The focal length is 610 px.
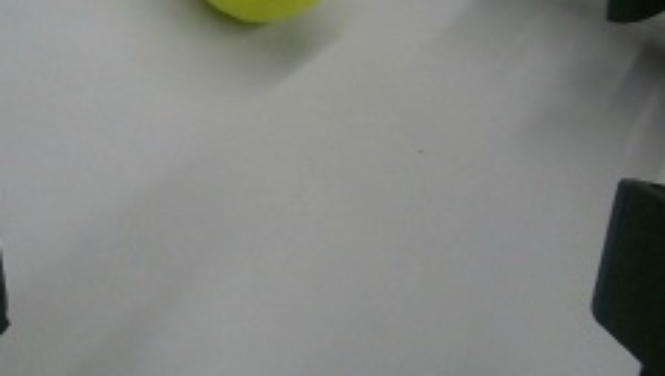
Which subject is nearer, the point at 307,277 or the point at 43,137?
the point at 43,137

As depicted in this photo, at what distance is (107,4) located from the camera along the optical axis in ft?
0.702

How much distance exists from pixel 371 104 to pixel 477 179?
2.06 inches

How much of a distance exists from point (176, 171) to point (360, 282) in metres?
0.071

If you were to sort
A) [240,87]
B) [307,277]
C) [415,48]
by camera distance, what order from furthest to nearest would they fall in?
[415,48] > [240,87] > [307,277]

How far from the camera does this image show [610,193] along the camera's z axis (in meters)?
0.293

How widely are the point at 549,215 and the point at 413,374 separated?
0.341 ft

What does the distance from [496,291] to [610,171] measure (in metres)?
0.106

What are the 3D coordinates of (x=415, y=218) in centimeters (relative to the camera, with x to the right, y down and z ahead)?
(3.0, 1.1, 23.1)

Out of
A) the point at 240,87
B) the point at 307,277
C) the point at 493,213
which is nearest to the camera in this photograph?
the point at 307,277

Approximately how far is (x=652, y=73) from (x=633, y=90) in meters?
0.028

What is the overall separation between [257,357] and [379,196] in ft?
0.265

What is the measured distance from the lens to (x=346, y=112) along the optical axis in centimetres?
24.2

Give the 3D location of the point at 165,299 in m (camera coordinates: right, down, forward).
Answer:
(-0.049, 0.032, 0.171)

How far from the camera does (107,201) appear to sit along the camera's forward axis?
0.177m

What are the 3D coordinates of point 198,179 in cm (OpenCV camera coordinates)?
(-4.4, -0.3, 19.6)

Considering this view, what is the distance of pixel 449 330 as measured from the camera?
0.213 m

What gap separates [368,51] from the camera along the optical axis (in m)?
0.268

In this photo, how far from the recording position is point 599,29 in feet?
1.193

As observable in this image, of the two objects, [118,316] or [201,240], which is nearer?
[118,316]

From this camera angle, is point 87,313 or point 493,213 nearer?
point 87,313

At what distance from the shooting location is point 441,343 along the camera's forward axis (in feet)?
0.686

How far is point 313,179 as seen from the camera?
0.218 meters
